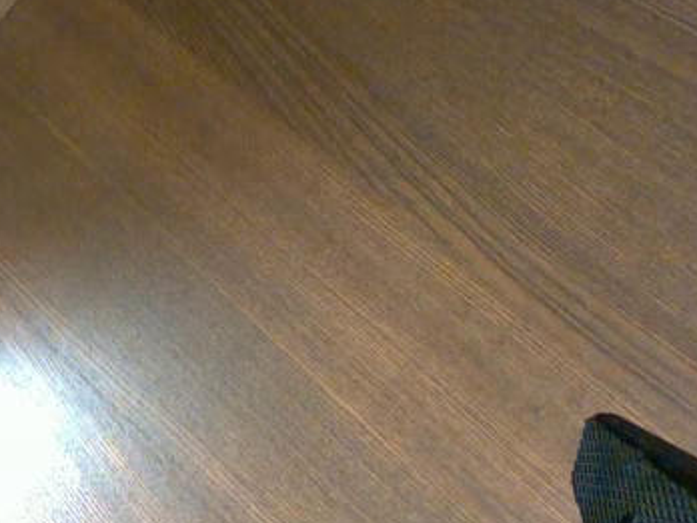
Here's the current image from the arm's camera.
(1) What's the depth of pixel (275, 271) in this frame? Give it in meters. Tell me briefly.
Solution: The camera is separated from pixel (275, 271) by 0.375 meters.
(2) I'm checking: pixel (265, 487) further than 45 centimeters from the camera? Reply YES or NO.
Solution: NO
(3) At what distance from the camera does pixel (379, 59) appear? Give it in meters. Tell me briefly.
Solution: From the viewpoint of this photo, pixel (379, 59) is 0.385 meters away.
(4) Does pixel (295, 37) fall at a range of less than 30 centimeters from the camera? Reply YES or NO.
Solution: NO
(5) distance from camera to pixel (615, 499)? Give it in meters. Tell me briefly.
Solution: From the viewpoint of this photo, pixel (615, 499) is 0.092 meters away.
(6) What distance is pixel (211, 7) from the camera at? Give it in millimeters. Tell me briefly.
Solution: The estimated depth of pixel (211, 7) from the camera is 410 millimeters.
